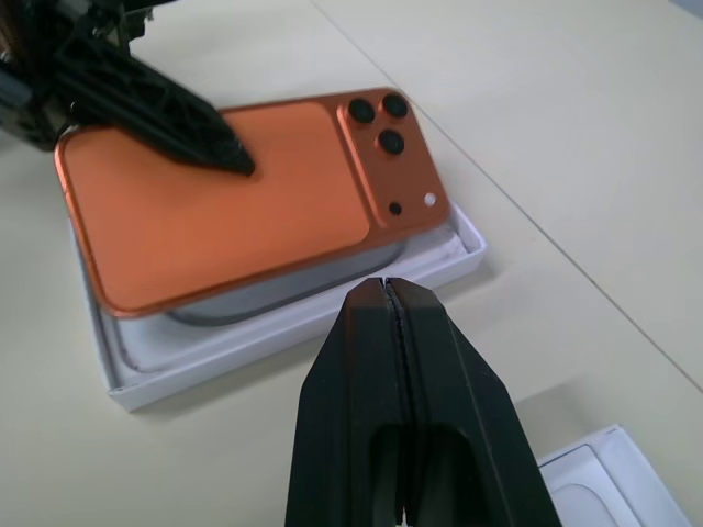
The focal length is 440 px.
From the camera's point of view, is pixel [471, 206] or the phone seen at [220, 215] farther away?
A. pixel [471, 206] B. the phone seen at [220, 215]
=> A. pixel [471, 206]
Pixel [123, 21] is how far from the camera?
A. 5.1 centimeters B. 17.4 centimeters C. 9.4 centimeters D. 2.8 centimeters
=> B. 17.4 centimeters
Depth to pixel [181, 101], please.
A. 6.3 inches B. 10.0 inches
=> A. 6.3 inches
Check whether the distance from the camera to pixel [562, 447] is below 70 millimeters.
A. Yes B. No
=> B. No
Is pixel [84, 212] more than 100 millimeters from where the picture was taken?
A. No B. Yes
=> B. Yes
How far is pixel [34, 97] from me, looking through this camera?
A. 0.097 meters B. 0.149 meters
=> B. 0.149 meters
